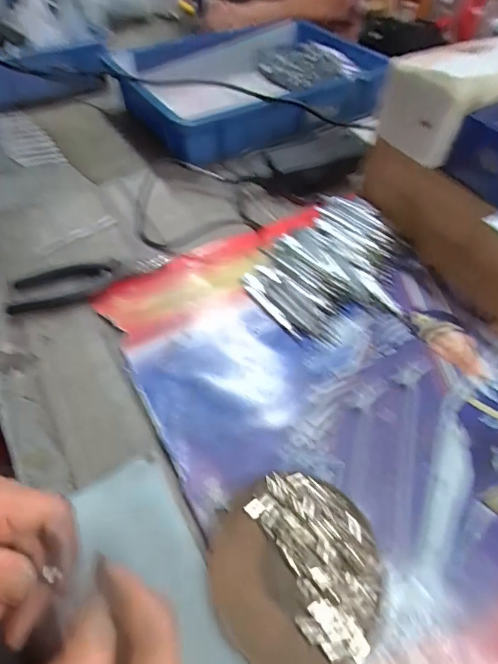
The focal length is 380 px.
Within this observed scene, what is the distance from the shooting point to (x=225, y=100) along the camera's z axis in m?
0.59

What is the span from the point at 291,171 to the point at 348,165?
3.15 inches

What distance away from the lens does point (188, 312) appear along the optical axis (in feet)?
1.31

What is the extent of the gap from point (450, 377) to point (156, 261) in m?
0.33

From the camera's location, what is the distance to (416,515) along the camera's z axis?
29.3 centimetres

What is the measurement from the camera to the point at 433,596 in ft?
0.85

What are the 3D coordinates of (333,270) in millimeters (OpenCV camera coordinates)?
(94, -69, 420)

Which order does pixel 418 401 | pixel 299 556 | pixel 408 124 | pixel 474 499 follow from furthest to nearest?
pixel 408 124 > pixel 418 401 > pixel 474 499 > pixel 299 556

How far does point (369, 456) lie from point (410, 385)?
89 mm

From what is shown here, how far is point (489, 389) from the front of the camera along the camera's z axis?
364 millimetres

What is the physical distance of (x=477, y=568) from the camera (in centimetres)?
27.4

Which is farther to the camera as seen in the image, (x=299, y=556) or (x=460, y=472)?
(x=460, y=472)

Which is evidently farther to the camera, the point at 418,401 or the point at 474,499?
the point at 418,401

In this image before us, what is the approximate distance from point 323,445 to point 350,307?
159mm

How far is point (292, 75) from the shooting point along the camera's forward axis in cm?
69.5

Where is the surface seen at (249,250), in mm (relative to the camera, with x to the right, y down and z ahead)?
(1, -98, 449)

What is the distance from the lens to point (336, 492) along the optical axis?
0.935 ft

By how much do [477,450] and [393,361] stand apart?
105 mm

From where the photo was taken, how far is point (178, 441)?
0.31 metres

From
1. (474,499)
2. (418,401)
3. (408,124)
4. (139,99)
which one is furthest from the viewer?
(139,99)

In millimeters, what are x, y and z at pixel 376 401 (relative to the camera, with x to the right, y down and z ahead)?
(119, 65, 352)

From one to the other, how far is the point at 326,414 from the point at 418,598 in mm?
144

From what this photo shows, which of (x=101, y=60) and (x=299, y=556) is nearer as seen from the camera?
(x=299, y=556)
